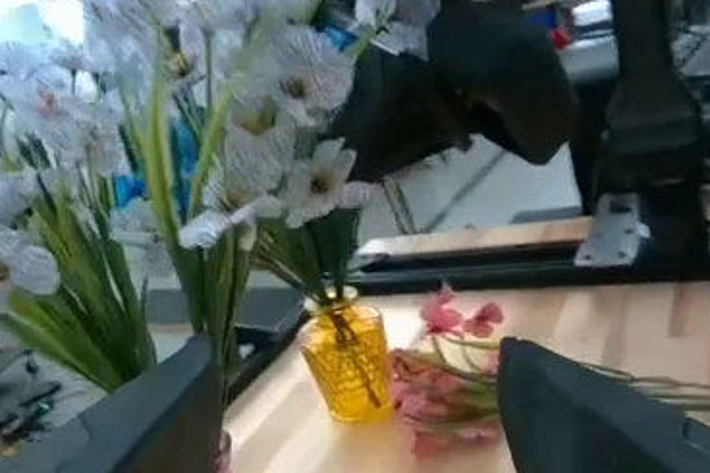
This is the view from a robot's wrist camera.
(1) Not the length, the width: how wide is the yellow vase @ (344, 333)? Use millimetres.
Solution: 62 millimetres
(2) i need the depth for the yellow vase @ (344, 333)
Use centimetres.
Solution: 49.8 centimetres
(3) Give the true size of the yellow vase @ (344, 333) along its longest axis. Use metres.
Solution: 0.100 metres
